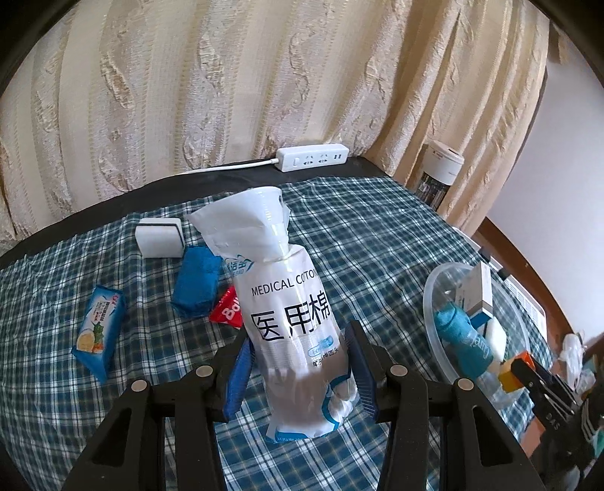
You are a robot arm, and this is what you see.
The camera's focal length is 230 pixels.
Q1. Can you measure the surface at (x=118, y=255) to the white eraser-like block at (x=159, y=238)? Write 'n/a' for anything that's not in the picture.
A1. about 8.6 cm

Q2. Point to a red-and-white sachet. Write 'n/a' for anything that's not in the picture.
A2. (x=227, y=312)

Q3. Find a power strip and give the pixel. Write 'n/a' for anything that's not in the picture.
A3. (x=312, y=161)

